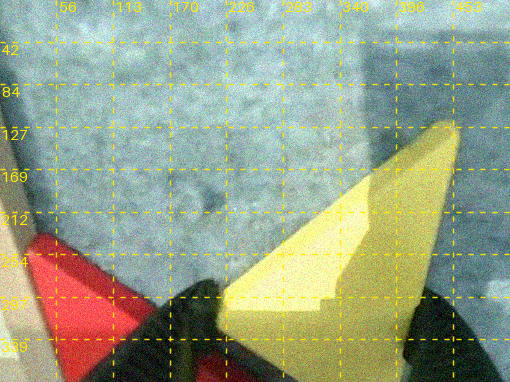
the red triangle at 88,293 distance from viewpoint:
10.8 cm
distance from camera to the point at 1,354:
12.5 cm
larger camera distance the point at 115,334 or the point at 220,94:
the point at 115,334
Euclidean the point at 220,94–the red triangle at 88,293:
5.5 cm
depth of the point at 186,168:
9.9 cm
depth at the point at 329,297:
10.2 cm
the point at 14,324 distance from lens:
11.5 cm
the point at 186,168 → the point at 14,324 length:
5.9 cm
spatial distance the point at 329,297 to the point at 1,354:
8.9 cm
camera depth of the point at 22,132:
9.8 cm
